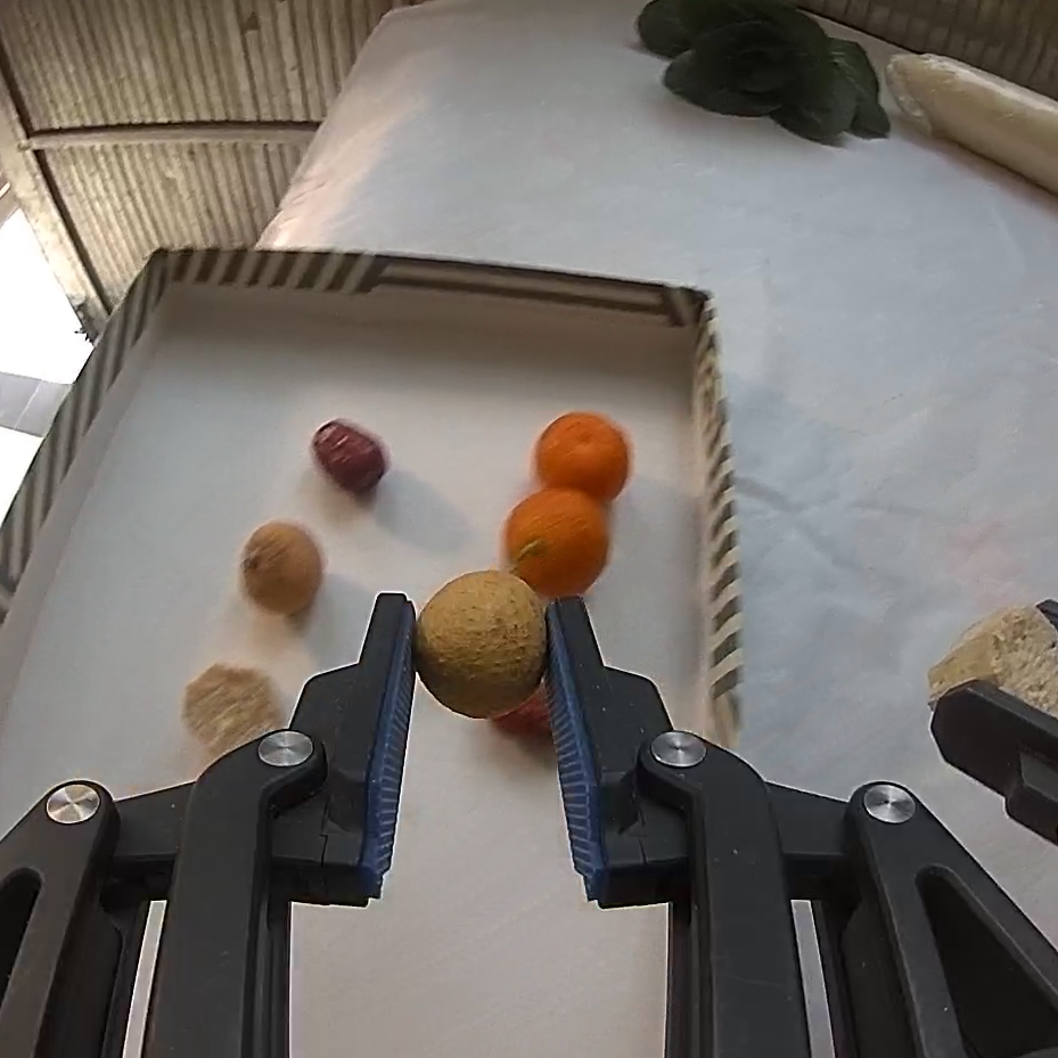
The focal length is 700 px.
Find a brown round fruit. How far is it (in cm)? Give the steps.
Location: (285, 565)
Opposite edges: (282, 522), (282, 613)
Apparent size = 613 - 522 = 91 px
Physical size ≈ 2.7 cm
Distance from the camera = focal length × physical size / apparent size = 700 × 2.7 / 91 = 20.8 cm
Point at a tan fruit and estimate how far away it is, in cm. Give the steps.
Location: (481, 632)
Opposite edges: (480, 572), (480, 718)
Apparent size = 718 - 572 = 146 px
Physical size ≈ 2.4 cm
Distance from the camera = focal length × physical size / apparent size = 700 × 2.4 / 146 = 11.5 cm
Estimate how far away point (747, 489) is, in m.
0.239
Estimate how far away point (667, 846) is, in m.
0.067
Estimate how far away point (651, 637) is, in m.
0.208
